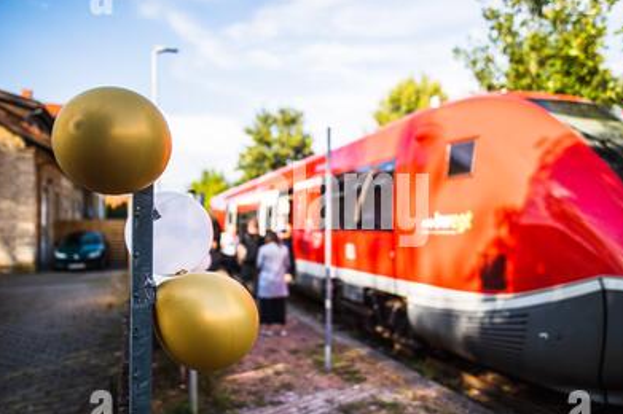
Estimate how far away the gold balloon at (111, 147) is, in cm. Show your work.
Edge pixels: (50, 141), (172, 141)
Physical size ~ 33.3 cm
Apparent size = 172 - 50 = 122 px
Focal length ~ 510 px
Depth = focal length * physical size / apparent size = 510 * 33.3 / 122 = 139.2 cm
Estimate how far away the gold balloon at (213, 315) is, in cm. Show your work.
Edge pixels: (154, 319), (259, 319)
Physical size ~ 31.7 cm
Apparent size = 259 - 154 = 105 px
Depth = focal length * physical size / apparent size = 510 * 31.7 / 105 = 154.0 cm
